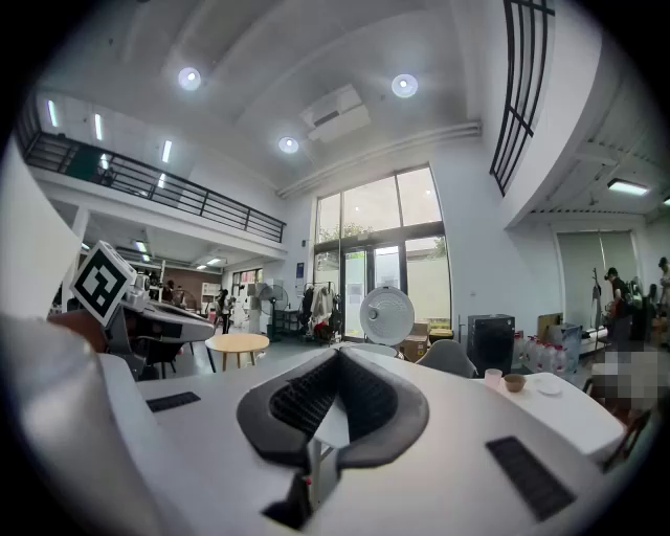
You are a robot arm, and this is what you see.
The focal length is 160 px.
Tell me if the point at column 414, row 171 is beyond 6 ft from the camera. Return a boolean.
true
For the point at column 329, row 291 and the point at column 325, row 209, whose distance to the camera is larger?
point at column 325, row 209
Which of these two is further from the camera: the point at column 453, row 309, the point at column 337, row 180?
point at column 337, row 180
